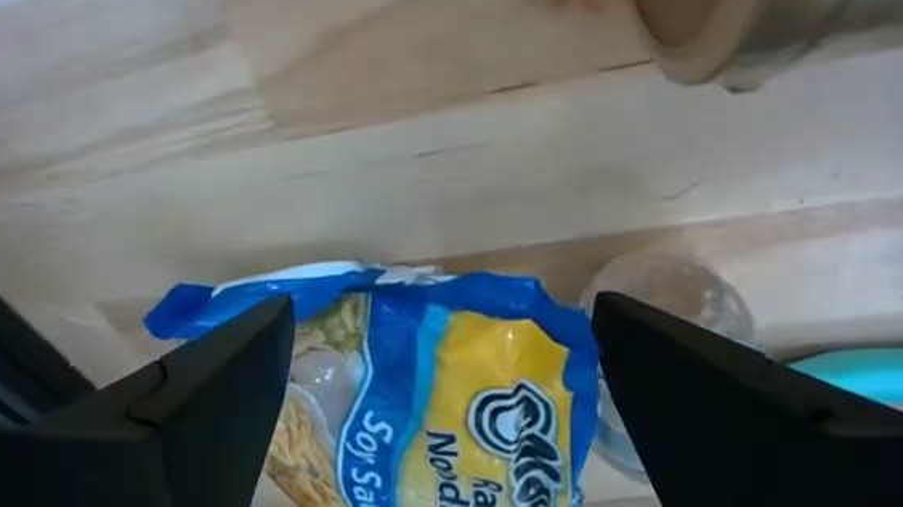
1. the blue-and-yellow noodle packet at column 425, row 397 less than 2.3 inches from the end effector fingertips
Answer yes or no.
Yes.
